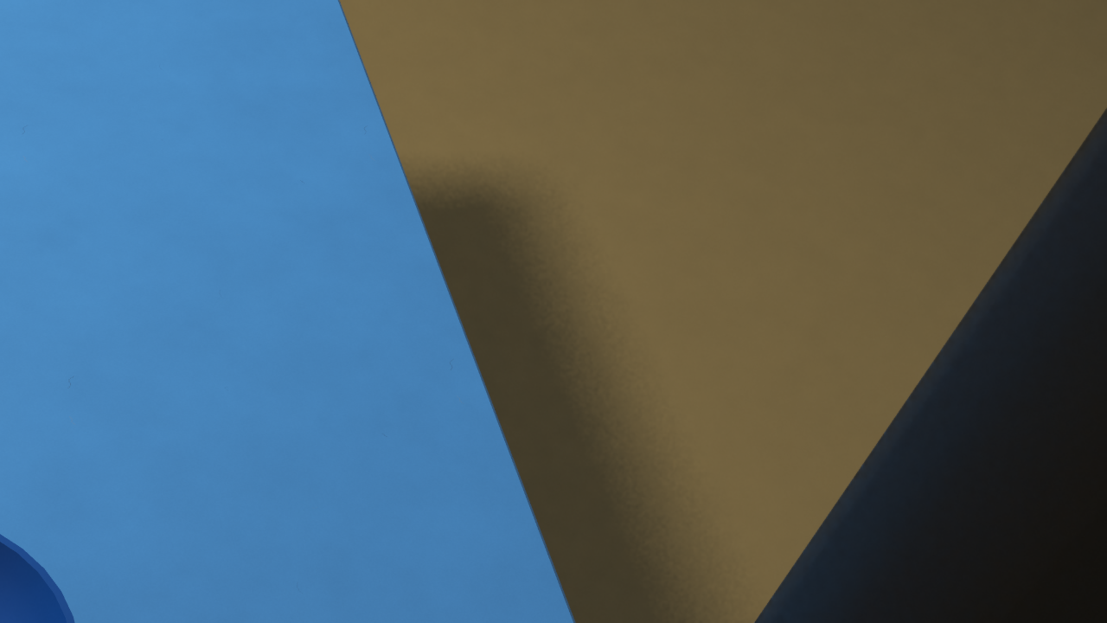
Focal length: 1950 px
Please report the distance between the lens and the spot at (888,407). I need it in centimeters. 201.2 cm.
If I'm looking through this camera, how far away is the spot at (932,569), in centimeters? 21.8 cm.
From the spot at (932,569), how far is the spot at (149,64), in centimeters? 91.2 cm.
